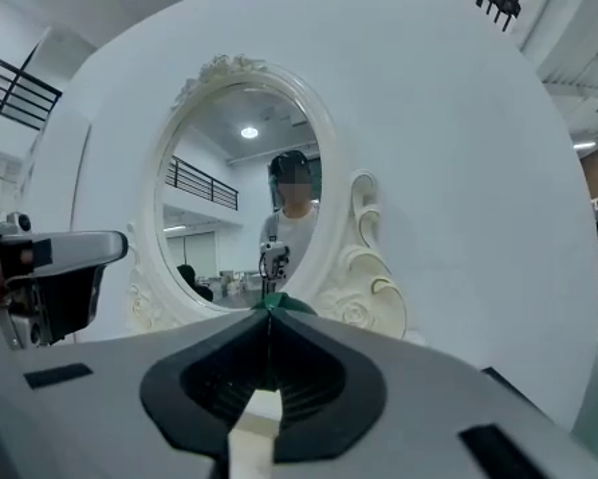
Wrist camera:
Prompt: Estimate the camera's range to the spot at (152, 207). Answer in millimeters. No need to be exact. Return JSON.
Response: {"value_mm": 463}

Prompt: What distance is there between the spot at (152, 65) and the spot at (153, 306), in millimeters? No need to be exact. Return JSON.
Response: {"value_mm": 1012}

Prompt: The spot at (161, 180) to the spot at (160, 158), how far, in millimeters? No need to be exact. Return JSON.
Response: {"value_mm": 63}

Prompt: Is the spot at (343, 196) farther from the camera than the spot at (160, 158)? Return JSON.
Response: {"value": false}

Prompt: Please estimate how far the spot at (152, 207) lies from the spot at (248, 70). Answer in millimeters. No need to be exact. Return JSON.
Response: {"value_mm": 447}

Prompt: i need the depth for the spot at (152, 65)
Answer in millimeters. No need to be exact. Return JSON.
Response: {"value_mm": 565}

